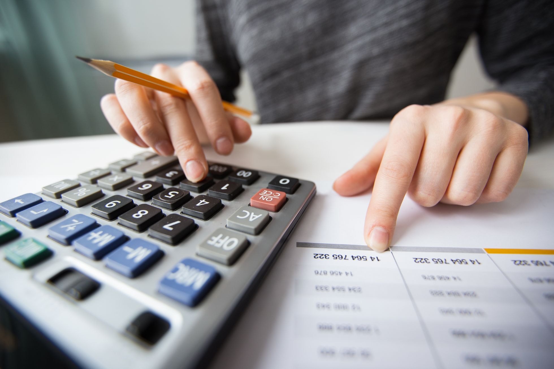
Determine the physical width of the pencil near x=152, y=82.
0.8 cm.

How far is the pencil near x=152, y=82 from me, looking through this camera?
22.6 cm.

